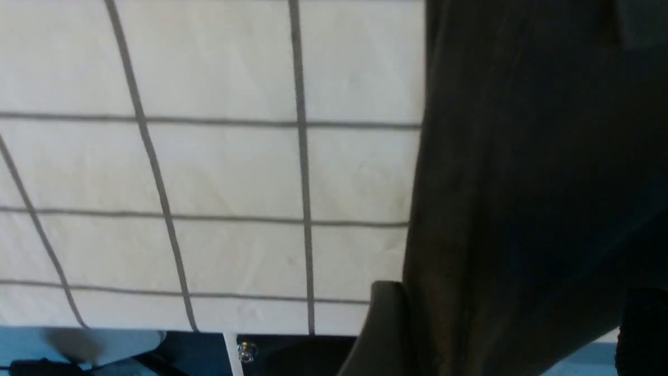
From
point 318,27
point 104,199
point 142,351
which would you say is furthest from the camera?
point 142,351

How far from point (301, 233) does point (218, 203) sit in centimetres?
3.0

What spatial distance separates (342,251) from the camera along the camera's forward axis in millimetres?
176

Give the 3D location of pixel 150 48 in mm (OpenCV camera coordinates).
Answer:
(-50, -38, 138)

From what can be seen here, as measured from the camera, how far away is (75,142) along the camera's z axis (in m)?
0.157

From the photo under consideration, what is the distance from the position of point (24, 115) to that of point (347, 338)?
14.0 cm

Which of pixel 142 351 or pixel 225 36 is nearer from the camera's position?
pixel 225 36

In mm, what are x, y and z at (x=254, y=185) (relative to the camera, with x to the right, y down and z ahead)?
(-25, -1, 162)

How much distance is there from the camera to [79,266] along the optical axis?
19.0cm

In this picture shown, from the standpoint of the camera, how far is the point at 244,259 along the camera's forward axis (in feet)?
0.596

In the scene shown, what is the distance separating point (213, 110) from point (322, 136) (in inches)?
1.29

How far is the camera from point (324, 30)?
13.2 cm

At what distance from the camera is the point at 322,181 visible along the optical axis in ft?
0.521

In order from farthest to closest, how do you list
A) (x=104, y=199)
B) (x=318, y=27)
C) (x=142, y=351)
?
(x=142, y=351) → (x=104, y=199) → (x=318, y=27)

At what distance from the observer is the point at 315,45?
13.5 centimetres

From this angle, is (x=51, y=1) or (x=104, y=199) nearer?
(x=51, y=1)

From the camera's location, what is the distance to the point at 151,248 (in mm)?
182

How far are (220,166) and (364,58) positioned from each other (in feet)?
0.186

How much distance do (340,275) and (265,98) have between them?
7.3 centimetres

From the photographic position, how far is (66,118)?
152 mm

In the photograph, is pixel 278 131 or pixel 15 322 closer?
pixel 278 131

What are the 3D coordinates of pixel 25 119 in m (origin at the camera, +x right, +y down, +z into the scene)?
(-0.093, -0.021, 0.154)
